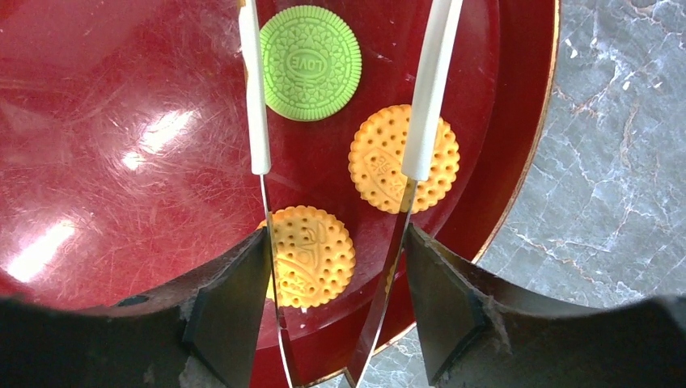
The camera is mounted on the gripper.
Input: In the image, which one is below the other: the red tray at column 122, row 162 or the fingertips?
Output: the fingertips
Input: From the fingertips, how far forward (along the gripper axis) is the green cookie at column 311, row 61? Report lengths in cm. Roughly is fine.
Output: 5 cm
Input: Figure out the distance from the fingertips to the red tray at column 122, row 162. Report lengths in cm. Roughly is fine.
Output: 10 cm
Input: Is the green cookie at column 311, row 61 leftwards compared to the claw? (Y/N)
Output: Y
